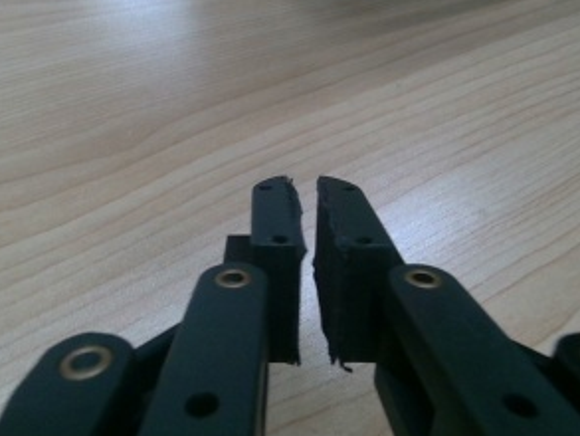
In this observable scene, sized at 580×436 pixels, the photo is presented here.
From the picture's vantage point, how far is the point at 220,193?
6.27 inches

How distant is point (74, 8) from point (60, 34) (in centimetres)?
2.0

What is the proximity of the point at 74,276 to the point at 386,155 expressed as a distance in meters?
0.125

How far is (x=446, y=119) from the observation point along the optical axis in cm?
19.1

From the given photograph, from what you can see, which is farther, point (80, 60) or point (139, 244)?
point (80, 60)

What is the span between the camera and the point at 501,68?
214mm

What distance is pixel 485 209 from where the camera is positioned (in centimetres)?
16.7

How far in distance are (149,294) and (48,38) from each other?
0.461 feet

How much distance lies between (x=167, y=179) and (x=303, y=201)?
52 mm

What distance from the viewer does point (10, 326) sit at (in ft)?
0.416

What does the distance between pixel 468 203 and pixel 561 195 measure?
40 mm

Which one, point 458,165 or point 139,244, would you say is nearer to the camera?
point 139,244

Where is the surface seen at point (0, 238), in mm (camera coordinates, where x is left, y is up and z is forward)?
(98, -7, 141)

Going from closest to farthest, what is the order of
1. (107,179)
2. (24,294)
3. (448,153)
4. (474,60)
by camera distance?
(24,294), (107,179), (448,153), (474,60)

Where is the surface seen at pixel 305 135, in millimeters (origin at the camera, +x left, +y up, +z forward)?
(-6, 34, 178)

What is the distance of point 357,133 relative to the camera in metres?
0.182

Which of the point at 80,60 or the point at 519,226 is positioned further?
the point at 80,60

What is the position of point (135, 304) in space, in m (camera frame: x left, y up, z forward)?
(0.049, -0.027, 0.134)

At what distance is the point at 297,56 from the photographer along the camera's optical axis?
0.204 m

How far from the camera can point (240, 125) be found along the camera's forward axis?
178 millimetres

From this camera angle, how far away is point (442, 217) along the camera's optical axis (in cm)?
16.3

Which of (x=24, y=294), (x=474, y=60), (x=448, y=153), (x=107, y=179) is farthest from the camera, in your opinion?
(x=474, y=60)

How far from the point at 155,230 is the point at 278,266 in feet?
0.259
